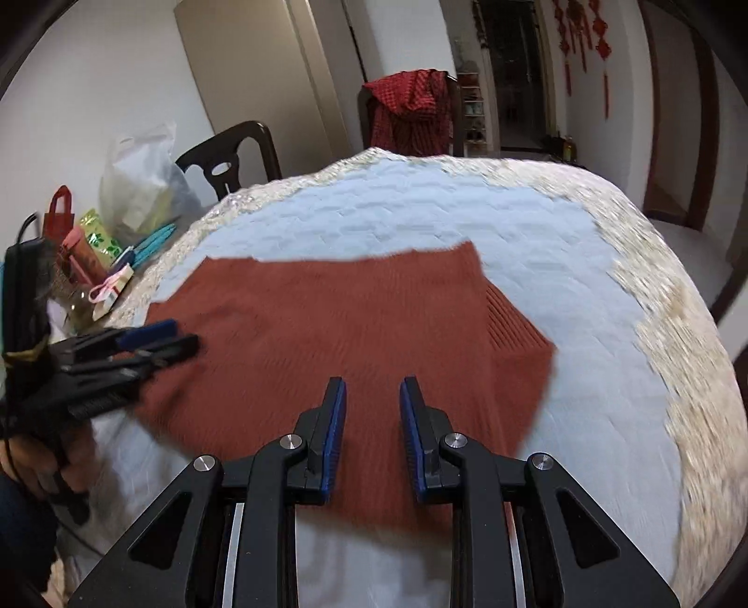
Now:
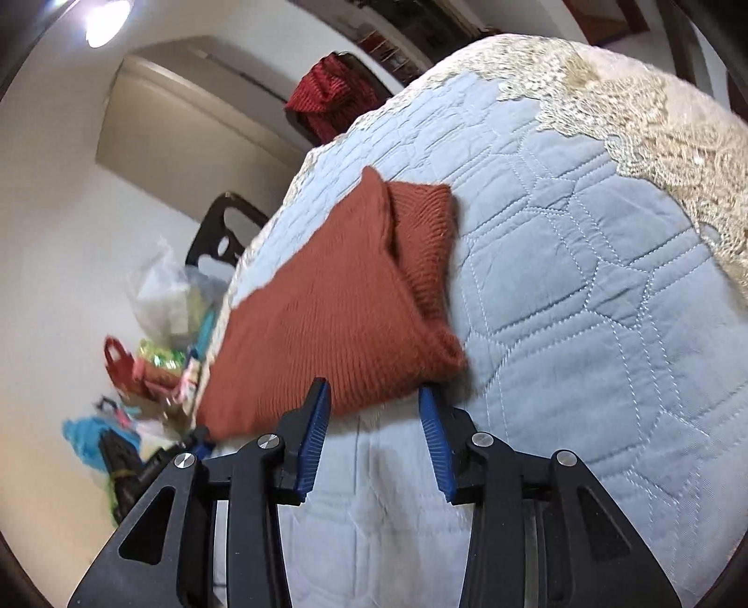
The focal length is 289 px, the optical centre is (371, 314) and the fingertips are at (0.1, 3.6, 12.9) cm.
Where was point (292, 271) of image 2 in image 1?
[318, 278]
